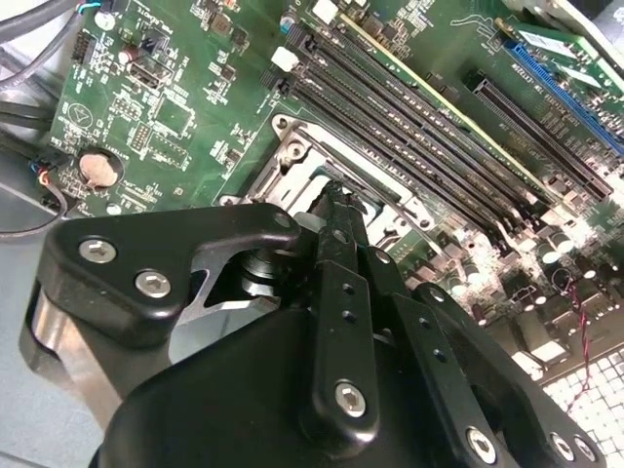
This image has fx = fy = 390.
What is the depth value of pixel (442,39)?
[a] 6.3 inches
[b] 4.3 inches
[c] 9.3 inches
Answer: a
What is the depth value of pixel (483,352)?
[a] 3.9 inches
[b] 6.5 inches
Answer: a
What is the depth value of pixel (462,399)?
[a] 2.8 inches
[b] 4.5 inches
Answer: a
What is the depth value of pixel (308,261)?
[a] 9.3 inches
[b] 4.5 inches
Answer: b
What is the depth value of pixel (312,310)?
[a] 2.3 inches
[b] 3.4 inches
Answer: b
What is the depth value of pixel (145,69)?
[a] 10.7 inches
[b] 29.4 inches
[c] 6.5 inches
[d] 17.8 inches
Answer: c
